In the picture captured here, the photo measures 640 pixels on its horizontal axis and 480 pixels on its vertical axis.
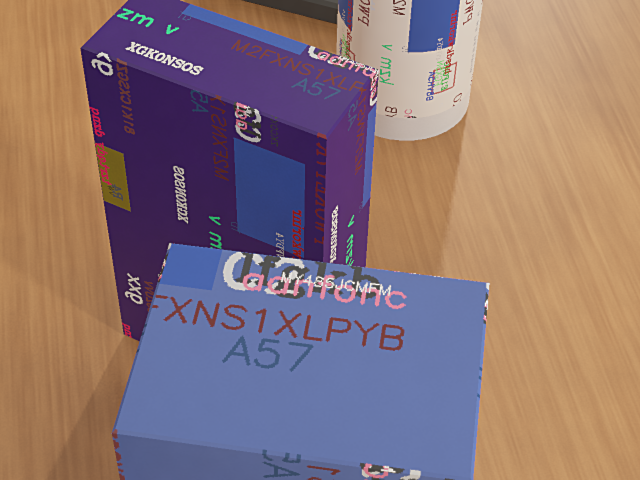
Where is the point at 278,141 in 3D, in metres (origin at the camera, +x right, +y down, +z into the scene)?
(-0.014, -0.032, 0.430)

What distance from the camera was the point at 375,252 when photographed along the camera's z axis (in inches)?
23.58

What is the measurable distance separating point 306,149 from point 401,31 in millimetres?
189

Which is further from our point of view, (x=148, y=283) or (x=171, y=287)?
(x=148, y=283)

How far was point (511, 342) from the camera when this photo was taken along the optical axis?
56.6cm

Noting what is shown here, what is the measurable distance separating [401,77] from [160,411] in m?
0.32

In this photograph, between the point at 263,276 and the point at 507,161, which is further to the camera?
the point at 507,161

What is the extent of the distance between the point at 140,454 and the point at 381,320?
0.07 metres

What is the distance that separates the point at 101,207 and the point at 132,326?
8.2 centimetres

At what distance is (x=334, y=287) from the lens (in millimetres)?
360

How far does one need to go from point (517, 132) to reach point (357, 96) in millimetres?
238

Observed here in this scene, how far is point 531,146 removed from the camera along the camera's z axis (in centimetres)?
64.7

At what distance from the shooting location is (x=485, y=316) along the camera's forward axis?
1.164 ft

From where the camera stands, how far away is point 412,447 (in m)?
0.33

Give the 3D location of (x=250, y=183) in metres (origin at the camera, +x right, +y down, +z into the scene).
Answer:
(-0.024, -0.019, 0.452)

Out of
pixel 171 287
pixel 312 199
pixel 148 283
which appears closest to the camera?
pixel 171 287

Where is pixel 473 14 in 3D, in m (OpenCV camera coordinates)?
(0.071, -0.104, 0.608)

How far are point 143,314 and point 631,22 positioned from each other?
1.086ft

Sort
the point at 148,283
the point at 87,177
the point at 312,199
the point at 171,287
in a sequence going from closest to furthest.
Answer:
1. the point at 171,287
2. the point at 312,199
3. the point at 148,283
4. the point at 87,177

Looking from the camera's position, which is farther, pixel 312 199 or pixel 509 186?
pixel 509 186

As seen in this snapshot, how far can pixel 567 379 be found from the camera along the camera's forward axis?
55.3cm

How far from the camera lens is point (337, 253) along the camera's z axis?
0.47 metres

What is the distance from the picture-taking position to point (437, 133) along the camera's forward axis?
65.1 cm
